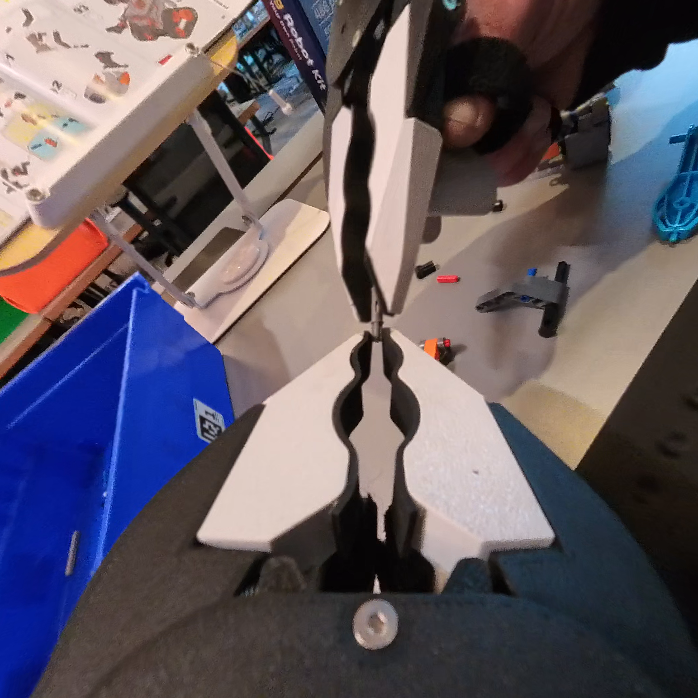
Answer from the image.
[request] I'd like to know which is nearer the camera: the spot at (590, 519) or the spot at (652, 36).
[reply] spot at (590, 519)
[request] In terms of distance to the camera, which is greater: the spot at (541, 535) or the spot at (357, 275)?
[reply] spot at (357, 275)
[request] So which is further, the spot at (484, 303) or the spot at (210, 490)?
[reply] spot at (484, 303)
